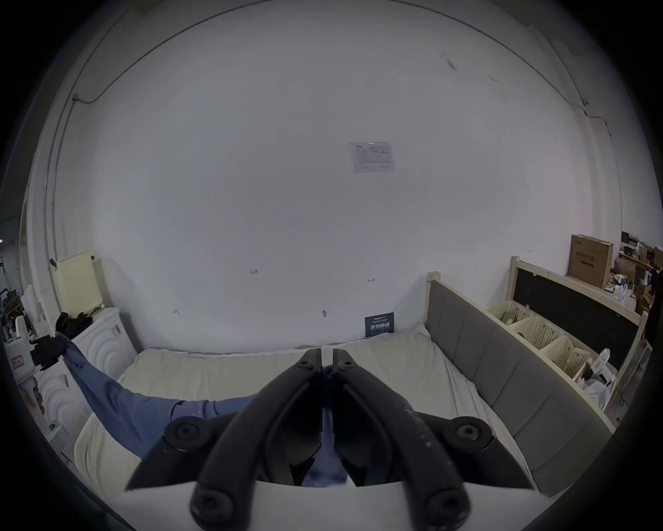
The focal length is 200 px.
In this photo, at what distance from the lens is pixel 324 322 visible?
1.06 metres

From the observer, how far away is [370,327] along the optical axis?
3.574 ft

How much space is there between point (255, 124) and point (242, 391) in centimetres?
128.7

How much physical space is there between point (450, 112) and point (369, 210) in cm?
85.6

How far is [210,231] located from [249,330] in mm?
601

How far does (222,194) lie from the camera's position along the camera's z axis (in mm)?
860

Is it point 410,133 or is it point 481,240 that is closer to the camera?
point 410,133

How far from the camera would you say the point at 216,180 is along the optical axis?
0.84 m

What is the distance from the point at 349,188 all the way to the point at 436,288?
65.5cm

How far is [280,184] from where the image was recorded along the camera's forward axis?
874 mm

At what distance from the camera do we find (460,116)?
0.80 meters

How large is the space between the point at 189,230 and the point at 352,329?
1079mm

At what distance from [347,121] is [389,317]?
109.1cm

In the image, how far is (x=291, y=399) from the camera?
63mm

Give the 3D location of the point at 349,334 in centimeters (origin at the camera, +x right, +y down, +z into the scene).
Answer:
(10.2, 39.4, 109.0)

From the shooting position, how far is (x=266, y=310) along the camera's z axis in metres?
1.02

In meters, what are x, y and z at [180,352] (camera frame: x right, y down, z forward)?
(-0.983, 0.563, 0.943)

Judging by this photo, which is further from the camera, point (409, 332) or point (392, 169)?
point (409, 332)

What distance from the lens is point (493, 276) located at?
108.2cm

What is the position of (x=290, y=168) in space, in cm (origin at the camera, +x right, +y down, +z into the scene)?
(-19.8, -46.8, 86.0)

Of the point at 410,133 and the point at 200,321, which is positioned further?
the point at 200,321
